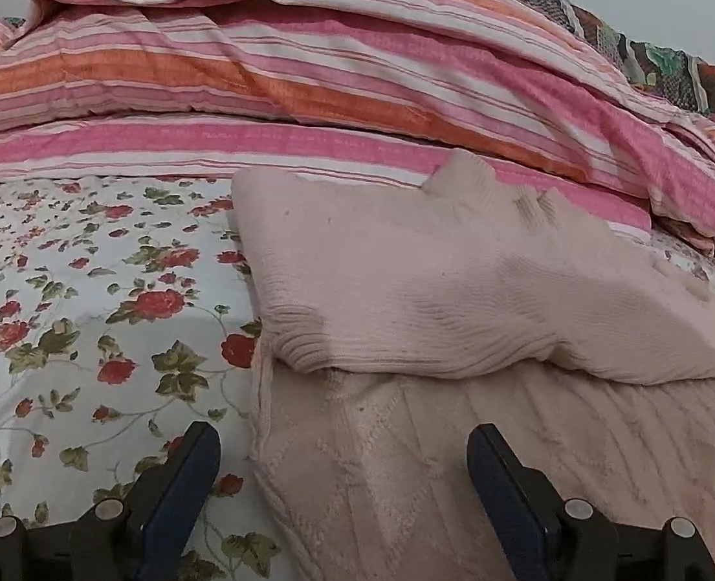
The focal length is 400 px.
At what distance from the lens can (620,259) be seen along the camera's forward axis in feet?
0.92

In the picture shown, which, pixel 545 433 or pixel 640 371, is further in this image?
pixel 640 371

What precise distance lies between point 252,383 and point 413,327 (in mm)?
62

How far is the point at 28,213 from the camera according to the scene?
0.660 feet

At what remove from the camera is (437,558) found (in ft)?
0.28

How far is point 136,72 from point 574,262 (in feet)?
1.35

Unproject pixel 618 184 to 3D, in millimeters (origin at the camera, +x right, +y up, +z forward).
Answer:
(309, 132, 386)

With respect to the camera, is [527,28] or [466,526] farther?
[527,28]

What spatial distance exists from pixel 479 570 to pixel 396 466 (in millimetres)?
41

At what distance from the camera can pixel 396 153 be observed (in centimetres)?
34.2

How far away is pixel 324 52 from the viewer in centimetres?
31.0

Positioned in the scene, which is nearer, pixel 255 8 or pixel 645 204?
pixel 255 8

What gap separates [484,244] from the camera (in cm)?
23.4

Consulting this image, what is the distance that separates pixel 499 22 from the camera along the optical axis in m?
0.31

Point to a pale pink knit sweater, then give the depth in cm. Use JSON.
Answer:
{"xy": [545, 458], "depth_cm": 12.1}

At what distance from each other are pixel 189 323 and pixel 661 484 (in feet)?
0.68

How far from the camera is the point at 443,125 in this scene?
356 mm

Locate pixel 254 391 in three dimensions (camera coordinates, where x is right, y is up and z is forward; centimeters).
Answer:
(-3.4, -3.3, 12.5)
